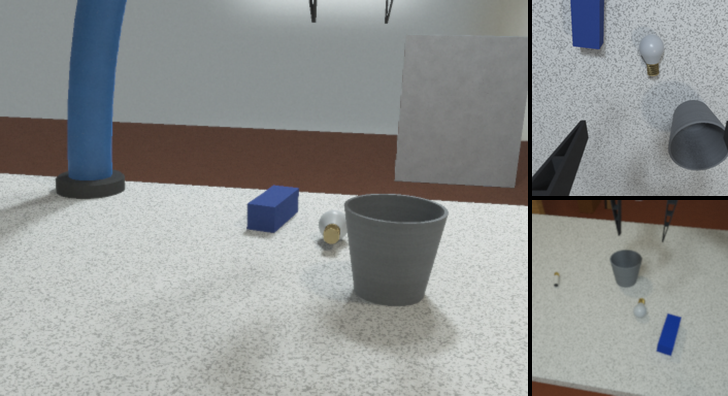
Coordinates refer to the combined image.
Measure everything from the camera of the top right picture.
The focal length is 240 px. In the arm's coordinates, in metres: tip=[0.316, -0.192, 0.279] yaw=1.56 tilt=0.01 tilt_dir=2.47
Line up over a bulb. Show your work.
Bulb: pixel (651, 53)
Where the gripper would land: (653, 29)
Error right in the picture ≈ -0.002 m
Error up in the picture ≈ -0.022 m
Picture right, in the arm's axes = (cos(yaw), sin(yaw)) = (cos(1.56), sin(1.56)) = (0.011, 1.000)
Picture up, in the arm's axes = (-sin(yaw), cos(yaw)) = (-1.000, 0.011)
Move = error right · picture right + error up · picture up = -0.002 · (0.011, 1.000) + (-0.022) · (-1.000, 0.011) = (0.022, -0.002) m
Goal = tip + move = (0.316, -0.192) + (0.022, -0.002) = (0.338, -0.194) m
Length of the move = √(0.022² + (-0.002)²) = 0.022 m
Lined up before moving (within 0.02 m)? 0.022 ≥ 0.02, so no
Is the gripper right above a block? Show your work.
Block: pixel (587, 23)
Where the gripper would land: (653, 29)
Error right in the picture ≈ -0.078 m
Error up in the picture ≈ 0.012 m
Picture right, in the arm's axes = (cos(yaw), sin(yaw)) = (cos(1.56), sin(1.56)) = (0.011, 1.000)
Picture up, in the arm's axes = (-sin(yaw), cos(yaw)) = (-1.000, 0.011)
Move = error right · picture right + error up · picture up = -0.078 · (0.011, 1.000) + 0.012 · (-1.000, 0.011) = (-0.013, -0.078) m
Goal = tip + move = (0.316, -0.192) + (-0.013, -0.078) = (0.303, -0.270) m
Length of the move = √((-0.013)² + (-0.078)²) = 0.079 m
Lined up (within 0.02 m)? 0.079 ≥ 0.02, so no
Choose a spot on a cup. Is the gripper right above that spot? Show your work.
Cup: pixel (696, 137)
Where the gripper would land: (653, 29)
Error right in the picture ≈ 0.071 m
Error up in the picture ≈ -0.165 m
Picture right, in the arm's axes = (cos(yaw), sin(yaw)) = (cos(1.56), sin(1.56)) = (0.011, 1.000)
Picture up, in the arm's axes = (-sin(yaw), cos(yaw)) = (-1.000, 0.011)
Move = error right · picture right + error up · picture up = 0.071 · (0.011, 1.000) + (-0.165) · (-1.000, 0.011) = (0.166, 0.069) m
Goal = tip + move = (0.316, -0.192) + (0.166, 0.069) = (0.482, -0.123) m
Length of the move = √(0.166² + 0.069²) = 0.180 m
Lined up (within 0.02 m)? 0.180 ≥ 0.02, so no
